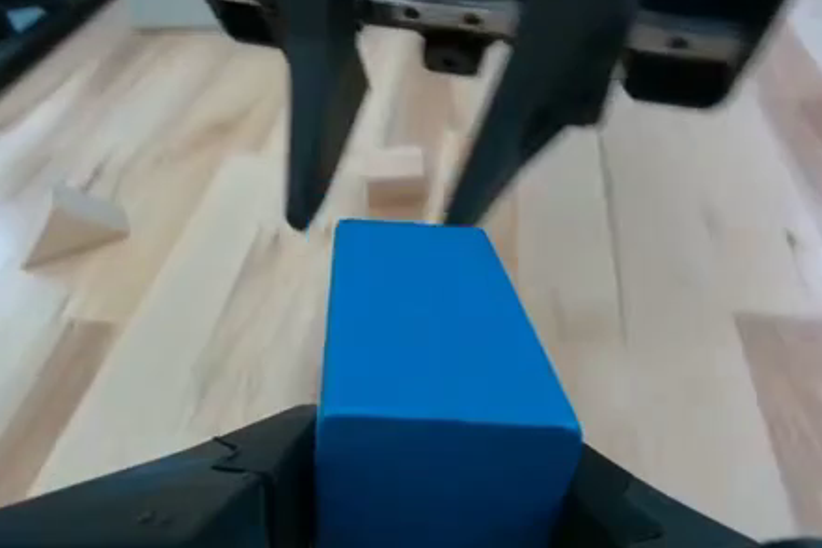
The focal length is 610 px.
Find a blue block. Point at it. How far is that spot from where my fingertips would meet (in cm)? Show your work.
Where the fingertips would meet: pixel (401, 436), depth ≈ 11.0 cm
Blue block: pixel (448, 437), depth ≈ 7.4 cm
Ahead = object depth - fingertip depth = 7.4 - 11.0 = -3.6 cm
Right of the fingertips ≈ 0.2 cm
Down from the fingertips ≈ -0.6 cm
Distance = √(ahead² + right² + down²) = √((-3.6)² + 0.2² + (-0.6)²) = 3.7 cm
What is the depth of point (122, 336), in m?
0.278
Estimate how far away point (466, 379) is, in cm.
8.0
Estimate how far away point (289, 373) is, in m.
0.252
